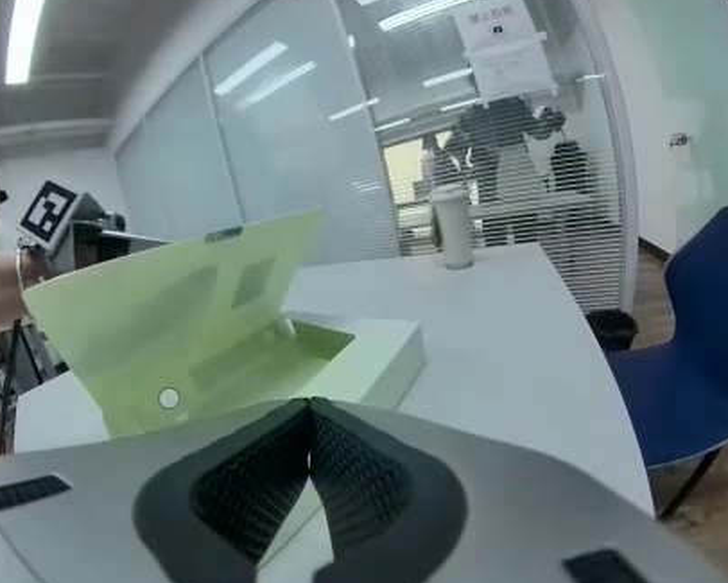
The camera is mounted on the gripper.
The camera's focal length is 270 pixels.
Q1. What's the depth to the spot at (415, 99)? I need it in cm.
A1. Around 106.6 cm.

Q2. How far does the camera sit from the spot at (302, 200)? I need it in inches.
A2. Somewhere near 59.0 in.

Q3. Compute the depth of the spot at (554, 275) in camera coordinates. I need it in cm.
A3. Close to 48.2 cm.

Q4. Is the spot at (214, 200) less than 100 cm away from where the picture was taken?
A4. no

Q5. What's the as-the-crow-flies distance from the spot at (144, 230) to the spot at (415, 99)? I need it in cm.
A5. About 310.5 cm, straight-line.

